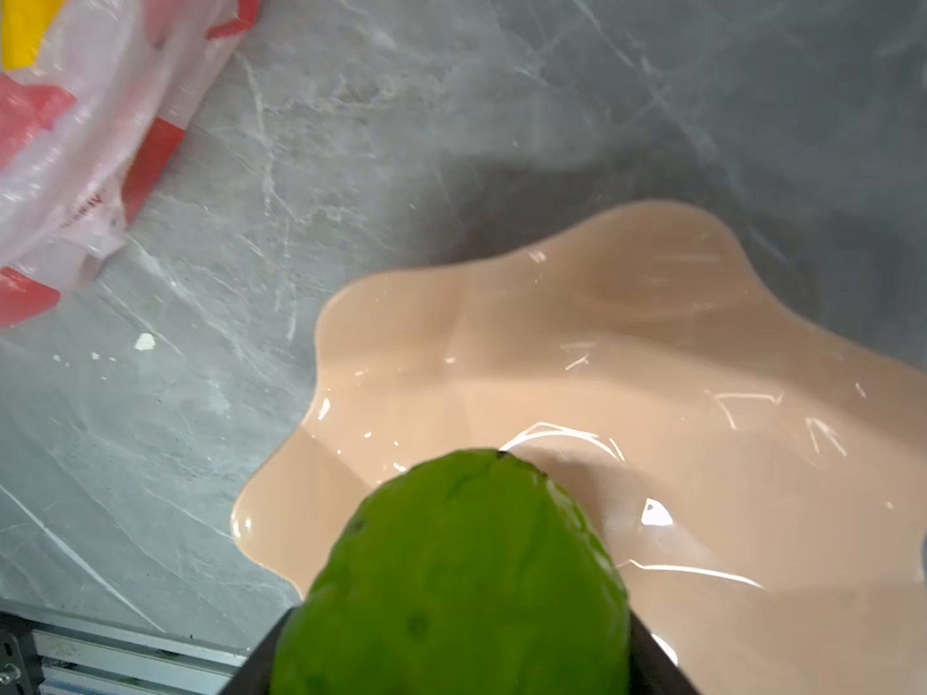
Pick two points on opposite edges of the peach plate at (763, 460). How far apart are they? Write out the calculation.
Actual size: about 20.8 cm
Edge pixels: (316, 330), (922, 565)
Size in pixels = sqrt((922 - 316)^2 + (565 - 330)^2) = 650 px
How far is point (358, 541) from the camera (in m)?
0.072
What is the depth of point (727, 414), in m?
0.165
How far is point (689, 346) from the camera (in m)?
0.152
